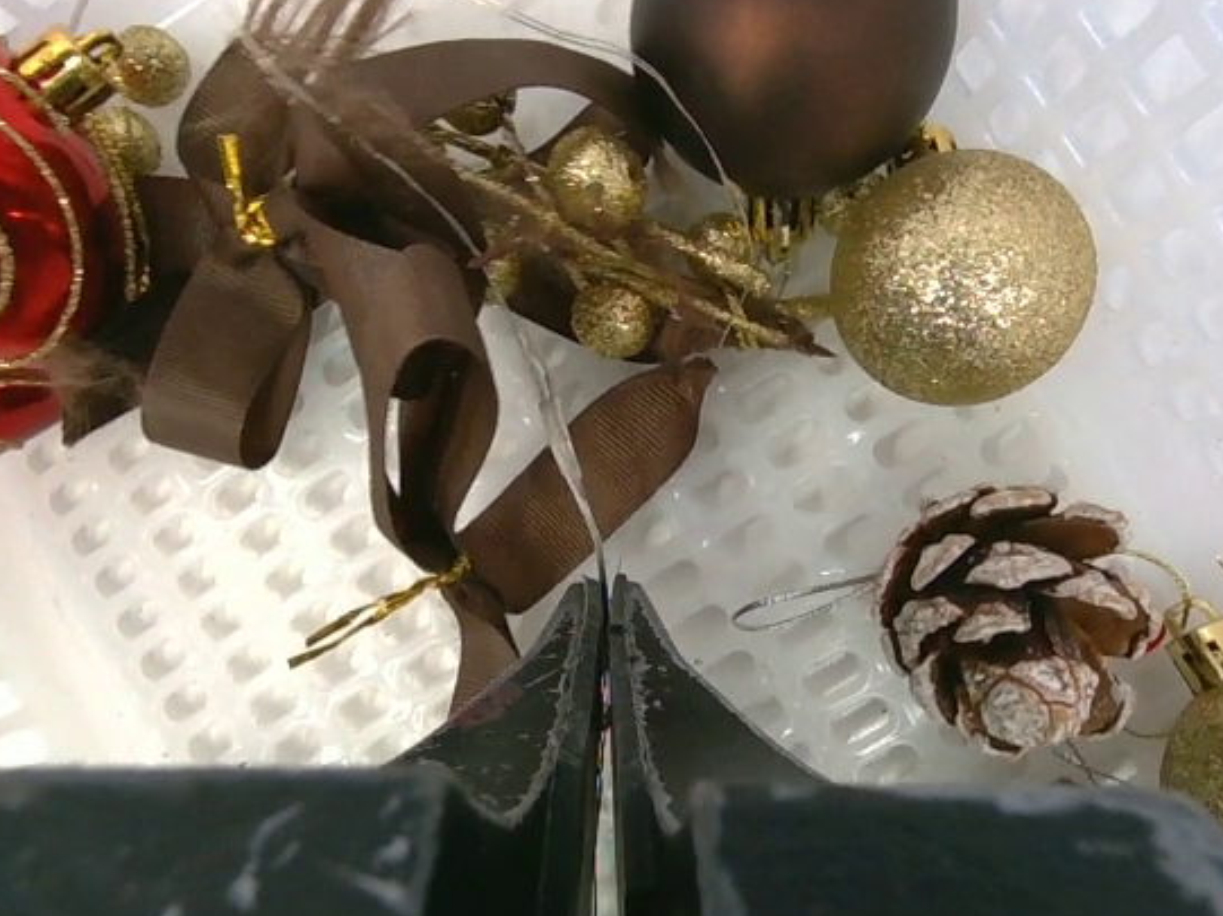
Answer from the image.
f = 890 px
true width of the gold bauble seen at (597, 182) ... 1.5 cm
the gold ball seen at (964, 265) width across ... 3.6 cm
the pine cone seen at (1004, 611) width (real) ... 3.3 cm
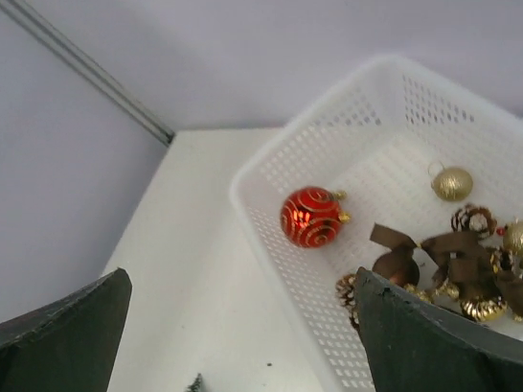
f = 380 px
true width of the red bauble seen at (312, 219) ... 8.1 cm
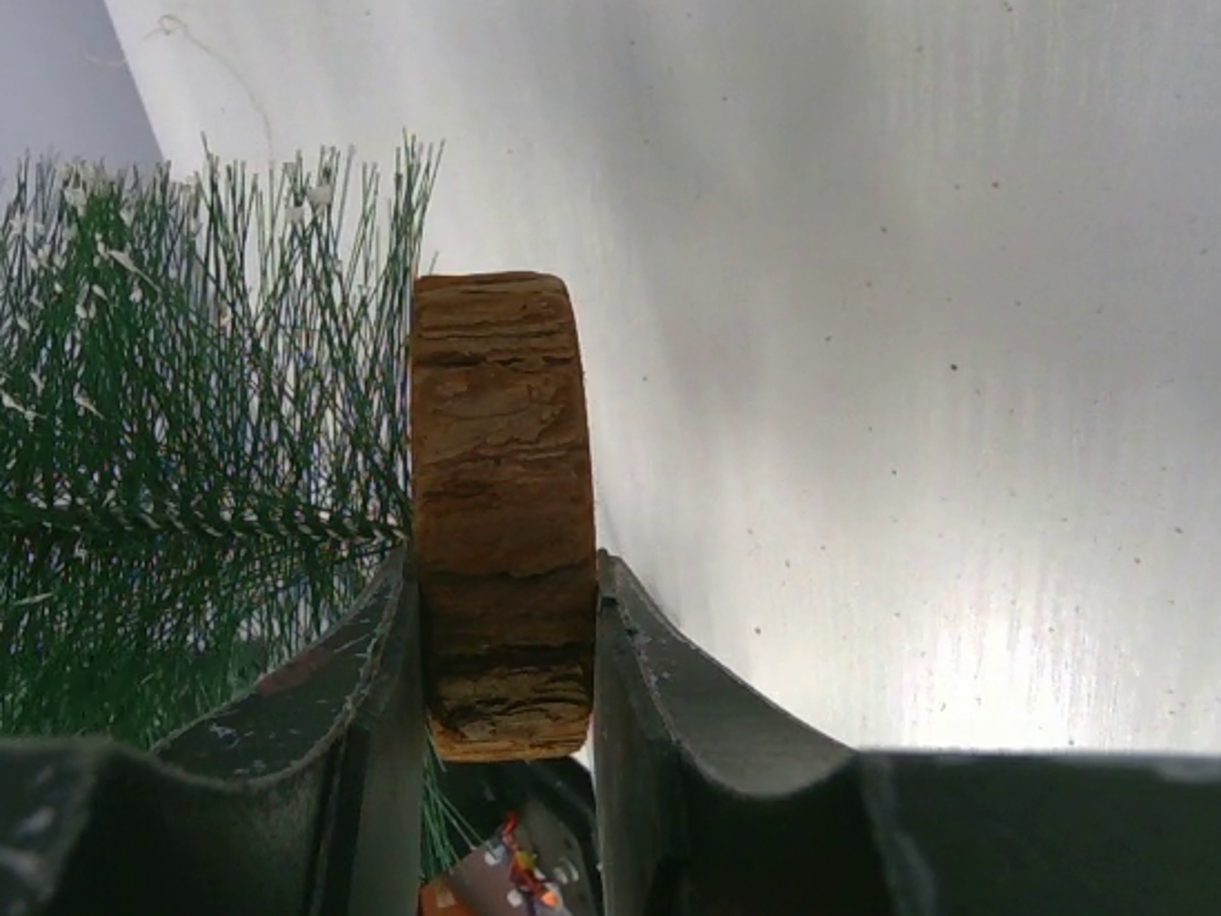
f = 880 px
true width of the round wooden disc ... 2.5 cm
